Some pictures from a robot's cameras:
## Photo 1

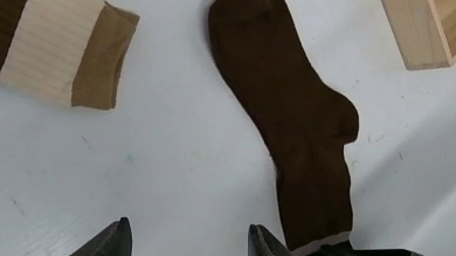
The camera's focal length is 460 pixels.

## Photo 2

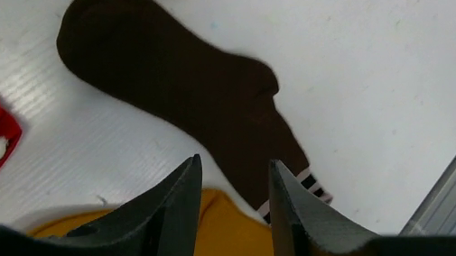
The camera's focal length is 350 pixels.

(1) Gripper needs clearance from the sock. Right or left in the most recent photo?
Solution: right
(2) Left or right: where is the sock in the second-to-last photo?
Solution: right
